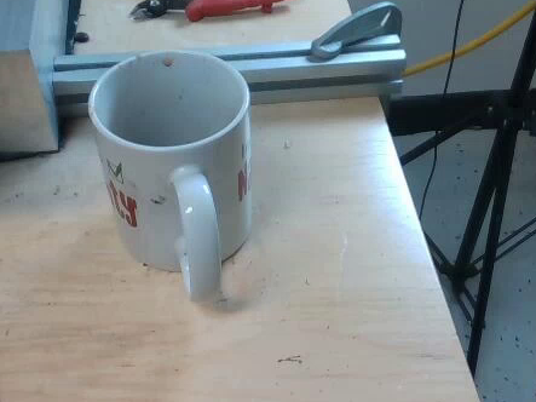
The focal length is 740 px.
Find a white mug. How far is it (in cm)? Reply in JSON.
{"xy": [173, 158], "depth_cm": 36.2}
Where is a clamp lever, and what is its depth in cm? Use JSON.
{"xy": [355, 28], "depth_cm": 52.5}
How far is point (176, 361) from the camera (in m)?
0.39
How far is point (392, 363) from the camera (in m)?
0.39
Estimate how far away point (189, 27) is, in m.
0.60
